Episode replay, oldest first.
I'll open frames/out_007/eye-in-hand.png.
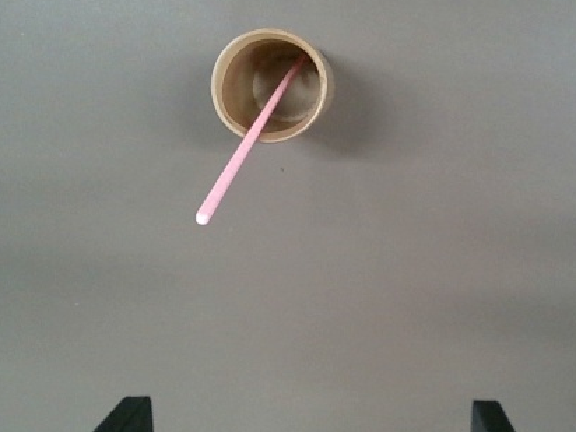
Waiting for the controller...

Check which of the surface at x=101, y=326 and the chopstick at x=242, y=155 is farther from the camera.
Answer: The surface at x=101, y=326.
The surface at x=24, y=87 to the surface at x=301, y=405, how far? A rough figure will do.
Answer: Approximately 17 in.
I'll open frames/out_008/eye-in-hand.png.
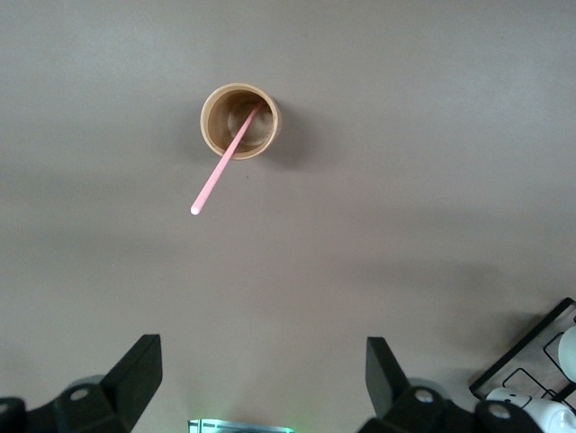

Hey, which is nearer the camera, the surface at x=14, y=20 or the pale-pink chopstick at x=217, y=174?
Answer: The pale-pink chopstick at x=217, y=174.
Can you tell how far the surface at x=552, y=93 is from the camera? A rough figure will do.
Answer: Approximately 18 in.
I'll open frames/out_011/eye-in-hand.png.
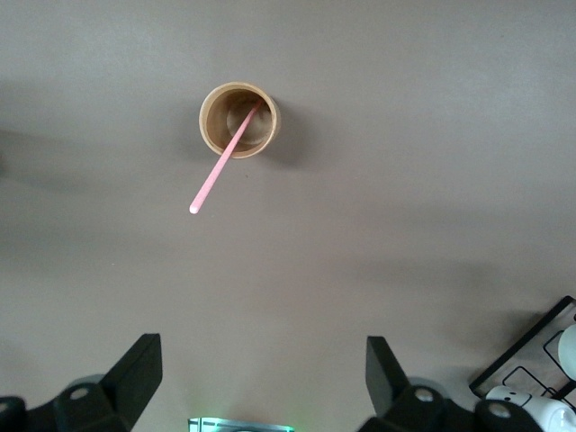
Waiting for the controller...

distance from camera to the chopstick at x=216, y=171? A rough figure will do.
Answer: Approximately 14 in.
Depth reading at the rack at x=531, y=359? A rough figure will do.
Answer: Approximately 22 in.
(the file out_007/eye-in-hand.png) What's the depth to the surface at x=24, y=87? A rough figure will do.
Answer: Approximately 21 in.
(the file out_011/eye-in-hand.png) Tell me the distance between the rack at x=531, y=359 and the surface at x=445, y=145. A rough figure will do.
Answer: Approximately 15 in.
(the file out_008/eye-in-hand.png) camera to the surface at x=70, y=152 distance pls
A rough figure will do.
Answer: Approximately 20 in.
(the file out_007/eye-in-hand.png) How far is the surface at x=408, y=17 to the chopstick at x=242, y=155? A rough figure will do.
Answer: Approximately 9 in.
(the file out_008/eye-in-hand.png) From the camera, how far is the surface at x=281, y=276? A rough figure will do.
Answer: Approximately 22 in.
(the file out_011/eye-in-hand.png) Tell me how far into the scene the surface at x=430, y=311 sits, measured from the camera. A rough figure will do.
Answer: Approximately 22 in.
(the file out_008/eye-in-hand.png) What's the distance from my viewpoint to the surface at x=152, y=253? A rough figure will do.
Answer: Approximately 22 in.
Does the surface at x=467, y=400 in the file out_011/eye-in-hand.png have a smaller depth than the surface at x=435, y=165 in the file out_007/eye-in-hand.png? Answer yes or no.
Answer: No.
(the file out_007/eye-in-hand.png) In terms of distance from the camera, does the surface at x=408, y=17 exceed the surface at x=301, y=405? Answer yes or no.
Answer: No.
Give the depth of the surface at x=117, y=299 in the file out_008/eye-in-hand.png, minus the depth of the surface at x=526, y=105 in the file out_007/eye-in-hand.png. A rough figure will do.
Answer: 4 in.
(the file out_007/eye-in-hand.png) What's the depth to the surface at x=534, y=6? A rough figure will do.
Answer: Approximately 18 in.
